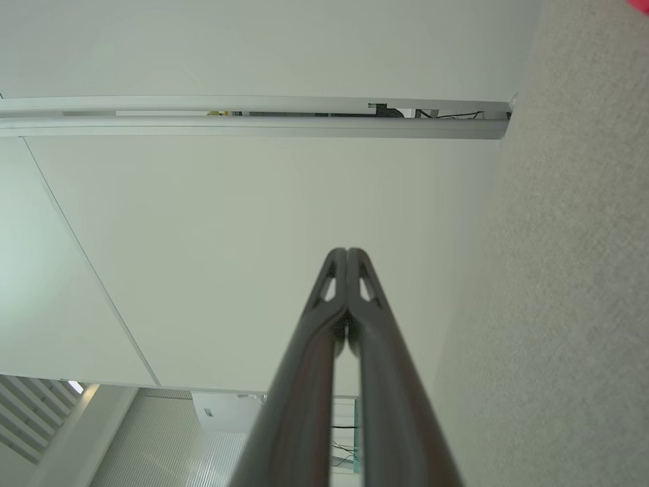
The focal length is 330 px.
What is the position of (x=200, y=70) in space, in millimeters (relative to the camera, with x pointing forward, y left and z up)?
(621, 227, 319)

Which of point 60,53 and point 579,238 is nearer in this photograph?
point 579,238

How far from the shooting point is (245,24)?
1.863ft

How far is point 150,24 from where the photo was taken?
0.59 metres

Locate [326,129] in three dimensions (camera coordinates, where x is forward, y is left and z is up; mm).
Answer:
(641, -4, 220)

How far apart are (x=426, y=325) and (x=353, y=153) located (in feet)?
1.81

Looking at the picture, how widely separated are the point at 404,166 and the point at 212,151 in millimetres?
395

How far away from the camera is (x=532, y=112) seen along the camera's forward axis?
267 mm

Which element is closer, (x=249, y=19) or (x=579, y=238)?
(x=579, y=238)

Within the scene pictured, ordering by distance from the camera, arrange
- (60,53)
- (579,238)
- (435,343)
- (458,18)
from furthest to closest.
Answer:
(435,343) > (60,53) > (458,18) > (579,238)

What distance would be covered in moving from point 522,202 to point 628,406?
172mm

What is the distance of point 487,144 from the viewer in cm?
62.3

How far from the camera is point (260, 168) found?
709 millimetres

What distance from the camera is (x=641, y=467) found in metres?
0.14

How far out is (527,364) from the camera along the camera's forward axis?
257 mm

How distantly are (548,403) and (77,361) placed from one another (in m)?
1.38

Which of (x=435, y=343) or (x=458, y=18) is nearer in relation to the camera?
(x=458, y=18)

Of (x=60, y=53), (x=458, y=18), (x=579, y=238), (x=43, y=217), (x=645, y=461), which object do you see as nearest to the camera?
(x=645, y=461)

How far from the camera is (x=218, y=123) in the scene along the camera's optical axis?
2.170ft

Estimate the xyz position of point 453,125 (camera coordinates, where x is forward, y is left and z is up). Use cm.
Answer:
(61.5, -24.6, 22.6)

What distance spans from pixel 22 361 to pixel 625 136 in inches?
64.91

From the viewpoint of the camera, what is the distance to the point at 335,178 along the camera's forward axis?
27.77 inches

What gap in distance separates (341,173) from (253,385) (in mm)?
833
